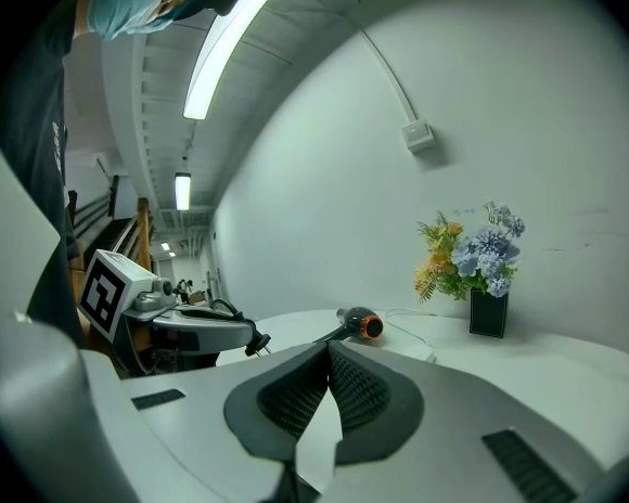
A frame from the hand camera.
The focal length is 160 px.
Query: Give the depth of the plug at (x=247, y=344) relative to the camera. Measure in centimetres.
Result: Approx. 16.1 centimetres
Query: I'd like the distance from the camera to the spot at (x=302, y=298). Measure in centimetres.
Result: Approx. 107.4 centimetres
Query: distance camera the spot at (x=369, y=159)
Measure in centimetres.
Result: Approx. 60.7 centimetres
